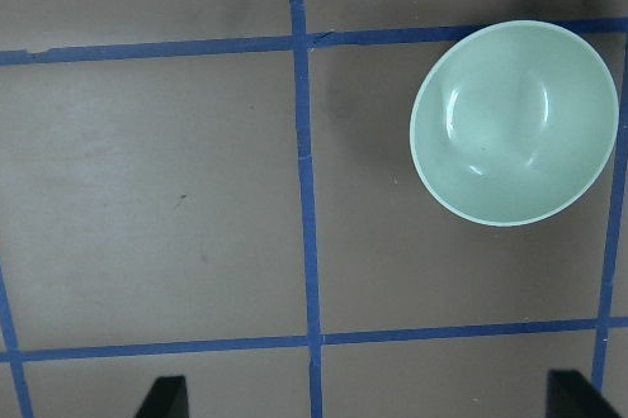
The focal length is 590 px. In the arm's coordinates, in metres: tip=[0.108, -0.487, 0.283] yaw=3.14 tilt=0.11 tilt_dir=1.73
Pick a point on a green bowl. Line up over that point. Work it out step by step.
Green bowl: pixel (515, 117)
Spot straight below the gripper: (329, 166)
Error right in the picture ≈ 0.138 m
Error up in the picture ≈ 0.034 m
Picture right, in the arm's axes = (cos(yaw), sin(yaw)) = (cos(3.14), sin(3.14)) = (-1.000, 0.002)
Picture up, in the arm's axes = (-sin(yaw), cos(yaw)) = (-0.002, -1.000)
Move = error right × picture right + error up × picture up = 0.138 × (-1.000, 0.002) + 0.034 × (-0.002, -1.000) = (-0.138, -0.034) m
Target = tip + move = (0.108, -0.487) + (-0.138, -0.034) = (-0.030, -0.521) m
Length of the move = √((-0.138)² + (-0.034)²) = 0.142 m
Already lined up (within 0.02 m)? 0.142 ≥ 0.02, so no
